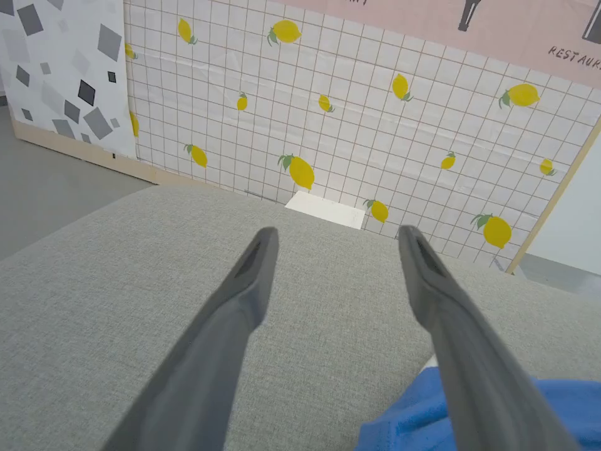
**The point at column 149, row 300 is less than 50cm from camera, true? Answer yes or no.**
yes

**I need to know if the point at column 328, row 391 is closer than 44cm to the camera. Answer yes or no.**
yes

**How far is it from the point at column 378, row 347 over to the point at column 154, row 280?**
19.5cm

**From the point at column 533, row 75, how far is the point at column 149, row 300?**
84.5cm

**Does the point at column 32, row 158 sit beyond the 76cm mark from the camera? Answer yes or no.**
yes

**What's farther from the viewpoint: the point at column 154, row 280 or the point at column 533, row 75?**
the point at column 533, row 75

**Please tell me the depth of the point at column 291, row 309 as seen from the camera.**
26.3cm

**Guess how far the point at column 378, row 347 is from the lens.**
24.0cm

